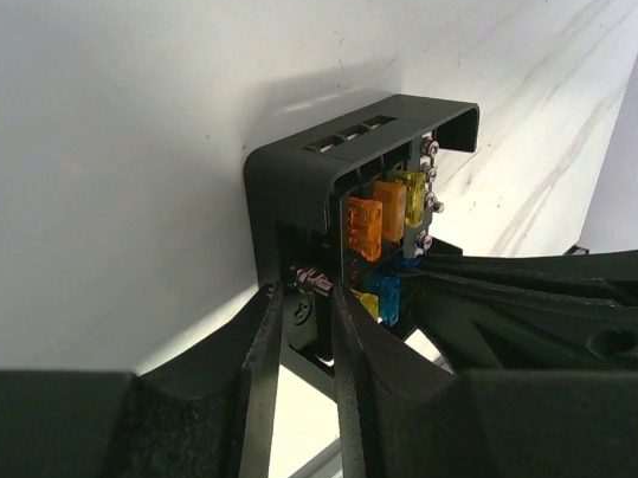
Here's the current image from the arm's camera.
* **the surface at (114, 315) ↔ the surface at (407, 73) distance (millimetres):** 141
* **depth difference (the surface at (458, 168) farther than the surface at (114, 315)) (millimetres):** 134
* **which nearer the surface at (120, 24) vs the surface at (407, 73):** surface at (120, 24)
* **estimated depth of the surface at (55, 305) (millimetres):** 107
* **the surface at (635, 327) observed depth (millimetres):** 120
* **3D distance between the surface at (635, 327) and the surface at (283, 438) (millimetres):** 146
